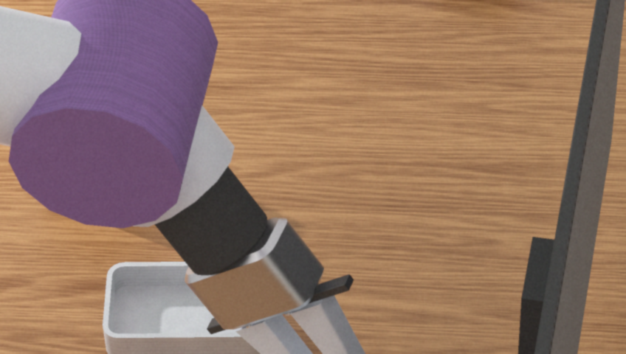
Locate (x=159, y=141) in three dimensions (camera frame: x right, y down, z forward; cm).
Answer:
(-9.2, -2.1, 143.6)

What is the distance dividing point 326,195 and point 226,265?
0.525m

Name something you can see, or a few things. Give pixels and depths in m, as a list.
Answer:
- tray (160, 313): 1.958 m

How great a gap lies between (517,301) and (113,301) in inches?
12.98

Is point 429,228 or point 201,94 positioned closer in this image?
point 201,94

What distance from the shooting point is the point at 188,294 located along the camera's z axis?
1971 millimetres

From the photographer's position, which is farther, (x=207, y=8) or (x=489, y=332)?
(x=207, y=8)

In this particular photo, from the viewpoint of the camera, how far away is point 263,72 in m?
2.142

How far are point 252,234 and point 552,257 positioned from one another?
0.729 ft

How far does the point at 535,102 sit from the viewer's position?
210.9 cm

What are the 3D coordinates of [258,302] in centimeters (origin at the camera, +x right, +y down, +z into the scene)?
(-3.5, 8.1, 154.6)

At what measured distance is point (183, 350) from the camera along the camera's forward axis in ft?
6.306

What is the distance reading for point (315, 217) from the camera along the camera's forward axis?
6.651 ft

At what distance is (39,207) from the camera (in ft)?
6.702

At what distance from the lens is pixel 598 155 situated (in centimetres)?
169.2

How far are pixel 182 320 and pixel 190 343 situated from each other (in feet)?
0.138

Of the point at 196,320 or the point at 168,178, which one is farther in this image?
the point at 196,320

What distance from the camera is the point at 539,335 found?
4.442 feet
